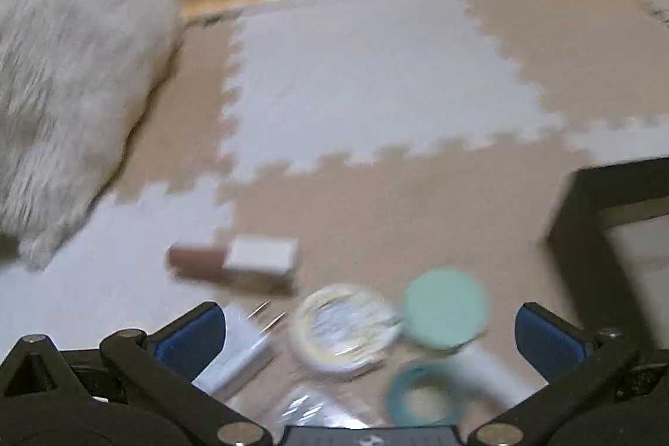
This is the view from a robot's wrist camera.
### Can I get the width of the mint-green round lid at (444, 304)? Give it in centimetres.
4.8 centimetres

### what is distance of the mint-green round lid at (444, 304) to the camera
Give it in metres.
0.239 metres

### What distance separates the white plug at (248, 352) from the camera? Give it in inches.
8.4 inches

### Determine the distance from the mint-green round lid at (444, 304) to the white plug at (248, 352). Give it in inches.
4.3 inches

